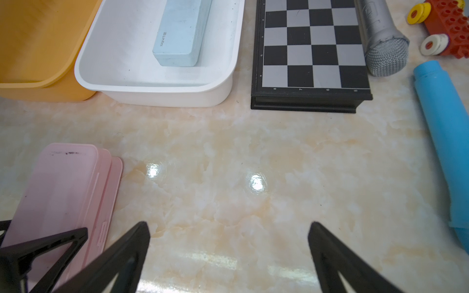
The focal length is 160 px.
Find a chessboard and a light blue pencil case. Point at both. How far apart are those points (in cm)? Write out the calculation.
Chessboard: at (310, 73), depth ≈ 23.9 cm
Light blue pencil case: at (178, 43), depth ≈ 25.8 cm
Offset across the image ≈ 20.5 cm
Depth offset = 25.8 - 23.9 = 1.9 cm
Distance = √(offset across the image² + depth offset²) = √(20.5² + 1.9²) = 20.6 cm
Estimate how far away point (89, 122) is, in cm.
30.6
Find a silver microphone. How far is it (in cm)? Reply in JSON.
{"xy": [386, 50], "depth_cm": 23.0}
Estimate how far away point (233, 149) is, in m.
0.258
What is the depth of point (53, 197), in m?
0.202
